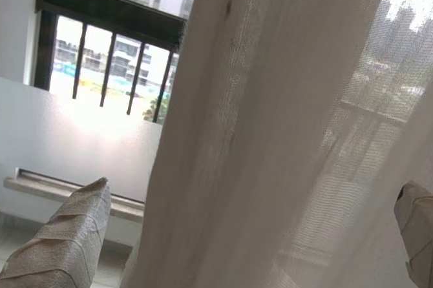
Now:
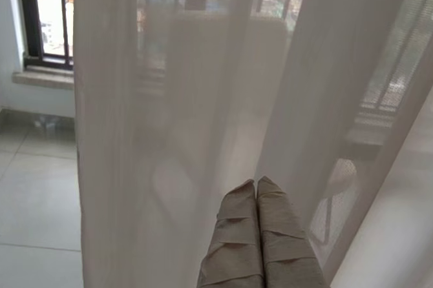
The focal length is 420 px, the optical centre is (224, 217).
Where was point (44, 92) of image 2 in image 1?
[34, 198]
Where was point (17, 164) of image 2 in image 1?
out of view
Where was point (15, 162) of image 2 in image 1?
out of view
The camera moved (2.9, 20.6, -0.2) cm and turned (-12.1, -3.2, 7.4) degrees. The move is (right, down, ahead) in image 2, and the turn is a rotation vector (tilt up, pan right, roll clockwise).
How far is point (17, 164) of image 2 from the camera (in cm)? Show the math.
Same point in image 1: out of view, so can't triangulate
Depth ≈ 186.4 cm
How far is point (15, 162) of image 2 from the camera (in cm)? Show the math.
Same point in image 1: out of view, so can't triangulate
Depth ≈ 187.6 cm
